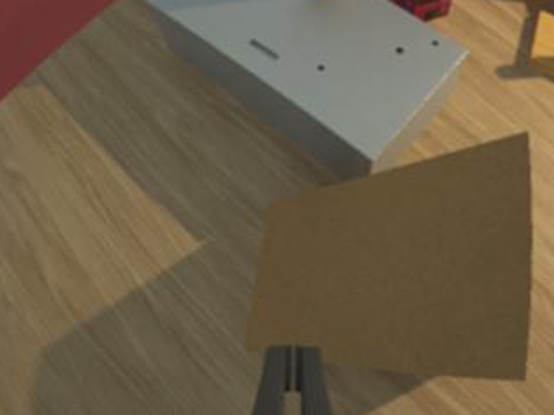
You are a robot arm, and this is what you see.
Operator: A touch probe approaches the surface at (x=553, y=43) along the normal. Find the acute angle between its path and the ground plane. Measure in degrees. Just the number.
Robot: 90
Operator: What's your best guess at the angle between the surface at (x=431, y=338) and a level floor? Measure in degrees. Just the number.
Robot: 47
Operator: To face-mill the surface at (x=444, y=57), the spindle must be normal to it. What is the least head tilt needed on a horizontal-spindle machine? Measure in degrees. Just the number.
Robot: 90
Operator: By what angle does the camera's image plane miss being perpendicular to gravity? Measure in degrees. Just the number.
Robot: 19
